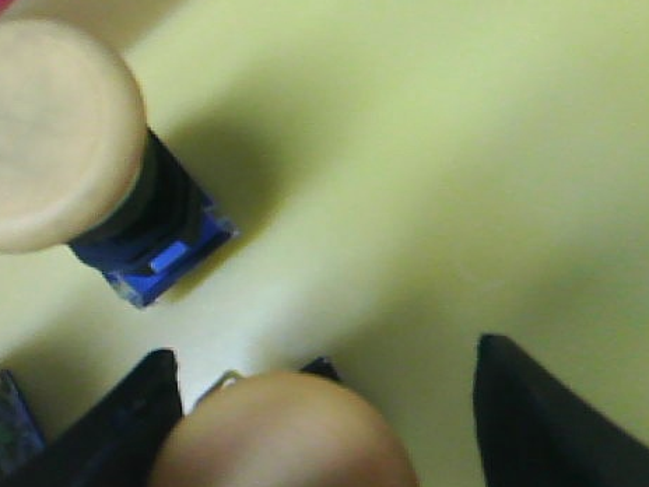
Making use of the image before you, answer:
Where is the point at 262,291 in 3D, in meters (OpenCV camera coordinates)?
(-0.016, 0.012, 0.175)

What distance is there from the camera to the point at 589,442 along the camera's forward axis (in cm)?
8.2

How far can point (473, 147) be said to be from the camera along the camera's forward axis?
0.18 meters

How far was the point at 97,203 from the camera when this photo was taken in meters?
0.10

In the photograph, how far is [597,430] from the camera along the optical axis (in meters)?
0.08

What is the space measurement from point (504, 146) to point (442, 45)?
0.106 ft

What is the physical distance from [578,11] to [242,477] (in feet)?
0.50

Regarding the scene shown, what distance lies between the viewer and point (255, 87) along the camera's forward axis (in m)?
0.19

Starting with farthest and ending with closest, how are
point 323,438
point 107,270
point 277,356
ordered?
point 277,356
point 107,270
point 323,438

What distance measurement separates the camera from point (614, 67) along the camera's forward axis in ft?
0.58

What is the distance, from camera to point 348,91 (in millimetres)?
183

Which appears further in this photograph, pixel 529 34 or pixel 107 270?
pixel 529 34

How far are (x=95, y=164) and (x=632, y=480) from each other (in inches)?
3.22

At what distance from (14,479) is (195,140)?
11.9 cm

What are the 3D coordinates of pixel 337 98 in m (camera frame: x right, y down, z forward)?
(0.004, -0.039, 0.183)

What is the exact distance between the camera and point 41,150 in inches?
4.11

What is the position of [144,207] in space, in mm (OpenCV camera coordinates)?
(-35, -7, 133)

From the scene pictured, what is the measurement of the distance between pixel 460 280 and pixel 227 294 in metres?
0.06

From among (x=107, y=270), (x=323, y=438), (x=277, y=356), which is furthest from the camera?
(x=277, y=356)

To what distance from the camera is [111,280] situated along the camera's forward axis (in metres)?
0.15

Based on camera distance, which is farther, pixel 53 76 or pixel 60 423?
pixel 60 423

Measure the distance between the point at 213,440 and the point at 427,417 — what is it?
0.09m

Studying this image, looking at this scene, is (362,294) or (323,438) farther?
(362,294)
